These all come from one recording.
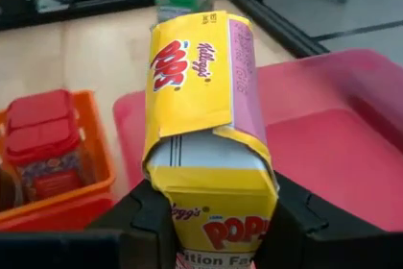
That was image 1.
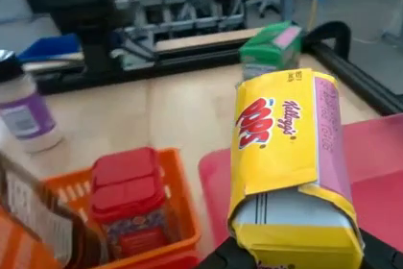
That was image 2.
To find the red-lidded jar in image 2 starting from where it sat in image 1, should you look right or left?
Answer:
right
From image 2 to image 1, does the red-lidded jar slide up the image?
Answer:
yes
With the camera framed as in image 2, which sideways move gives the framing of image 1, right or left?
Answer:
right
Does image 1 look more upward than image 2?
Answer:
no
